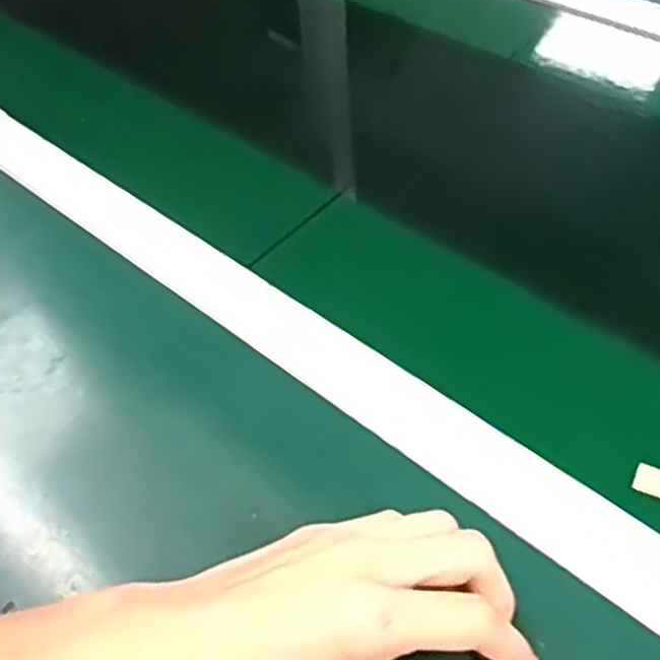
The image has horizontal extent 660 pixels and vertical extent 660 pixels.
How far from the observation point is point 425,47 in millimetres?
1400

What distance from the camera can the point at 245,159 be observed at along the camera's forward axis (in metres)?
1.174

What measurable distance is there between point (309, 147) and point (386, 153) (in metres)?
0.374

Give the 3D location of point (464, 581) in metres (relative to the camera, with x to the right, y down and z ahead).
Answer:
(0.055, 0.102, 0.334)

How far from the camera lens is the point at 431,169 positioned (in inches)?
58.05

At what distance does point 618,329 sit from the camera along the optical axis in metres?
1.242

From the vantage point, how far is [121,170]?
39.61 inches

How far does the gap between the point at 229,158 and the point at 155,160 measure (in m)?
0.133

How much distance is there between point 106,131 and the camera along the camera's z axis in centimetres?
95.2

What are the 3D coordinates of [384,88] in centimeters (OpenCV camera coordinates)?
(9.6, -42.7, 141.6)

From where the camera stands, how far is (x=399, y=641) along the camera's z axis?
0.303m

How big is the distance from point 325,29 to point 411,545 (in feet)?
2.578

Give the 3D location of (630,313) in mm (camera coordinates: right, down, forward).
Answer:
(451, -26, 1221)

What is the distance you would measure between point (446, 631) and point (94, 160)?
78.6 cm

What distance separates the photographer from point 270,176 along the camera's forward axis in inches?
47.00

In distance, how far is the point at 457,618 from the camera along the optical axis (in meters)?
0.311
